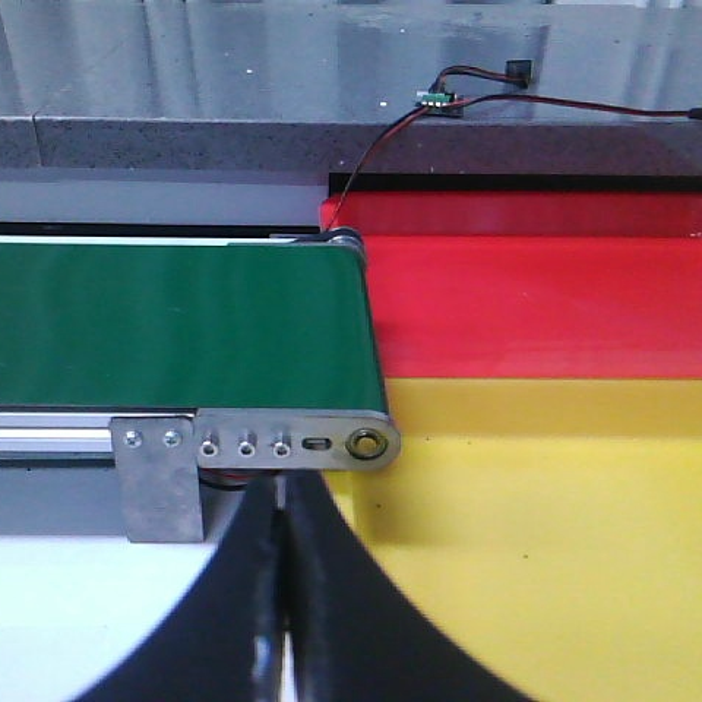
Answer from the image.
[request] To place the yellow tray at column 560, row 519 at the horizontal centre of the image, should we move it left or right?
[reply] left
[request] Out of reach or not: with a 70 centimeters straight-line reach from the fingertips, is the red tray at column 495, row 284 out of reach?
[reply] nope
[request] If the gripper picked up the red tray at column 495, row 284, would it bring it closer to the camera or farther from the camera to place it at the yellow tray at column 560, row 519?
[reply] closer
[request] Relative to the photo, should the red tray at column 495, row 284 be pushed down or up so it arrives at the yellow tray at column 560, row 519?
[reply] down
